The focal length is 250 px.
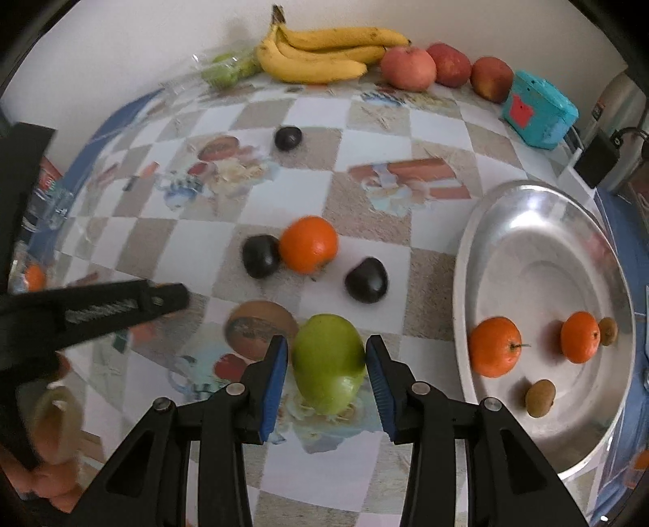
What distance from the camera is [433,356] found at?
137 millimetres

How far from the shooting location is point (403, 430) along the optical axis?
0.210 ft

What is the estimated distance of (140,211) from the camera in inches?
8.18

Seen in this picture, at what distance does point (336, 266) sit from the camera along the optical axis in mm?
164

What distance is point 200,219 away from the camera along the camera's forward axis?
191mm

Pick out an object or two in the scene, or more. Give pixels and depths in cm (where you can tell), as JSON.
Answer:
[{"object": "steel dish", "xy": [539, 226]}, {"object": "green pear-like fruit", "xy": [327, 357], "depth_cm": 11.2}, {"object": "dark plum", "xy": [260, 256], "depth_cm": 15.0}]

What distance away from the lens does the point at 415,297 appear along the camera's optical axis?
151 mm

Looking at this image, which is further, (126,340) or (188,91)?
(188,91)

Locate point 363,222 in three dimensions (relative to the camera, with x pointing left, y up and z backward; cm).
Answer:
(-2.9, 4.0, -17.4)

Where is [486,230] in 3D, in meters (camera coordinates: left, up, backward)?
(-0.112, 0.033, -0.143)

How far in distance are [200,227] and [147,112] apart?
399 mm

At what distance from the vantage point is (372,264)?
141 millimetres

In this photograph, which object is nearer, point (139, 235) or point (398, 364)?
point (398, 364)

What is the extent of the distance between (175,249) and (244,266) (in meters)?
0.08

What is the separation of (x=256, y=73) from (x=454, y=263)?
41.0 cm

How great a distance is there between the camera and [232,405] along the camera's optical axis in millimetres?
68

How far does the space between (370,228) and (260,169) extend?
11.4 cm
